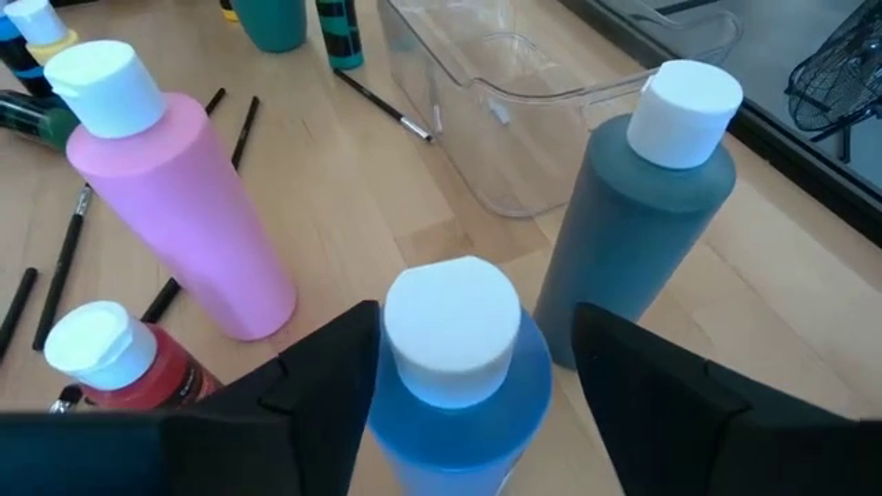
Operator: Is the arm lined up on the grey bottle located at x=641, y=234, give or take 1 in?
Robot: no
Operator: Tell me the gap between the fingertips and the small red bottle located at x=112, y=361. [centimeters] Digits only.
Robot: 13.5
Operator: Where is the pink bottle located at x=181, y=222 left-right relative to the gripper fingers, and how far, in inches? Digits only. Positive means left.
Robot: +4.5
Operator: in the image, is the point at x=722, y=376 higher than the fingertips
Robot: no
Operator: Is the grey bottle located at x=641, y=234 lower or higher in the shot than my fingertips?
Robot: higher
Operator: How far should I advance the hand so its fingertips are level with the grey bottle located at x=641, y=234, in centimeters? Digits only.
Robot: 4.7
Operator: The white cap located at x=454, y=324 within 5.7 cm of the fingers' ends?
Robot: yes
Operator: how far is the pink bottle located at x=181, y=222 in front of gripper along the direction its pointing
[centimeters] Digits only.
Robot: 7.3
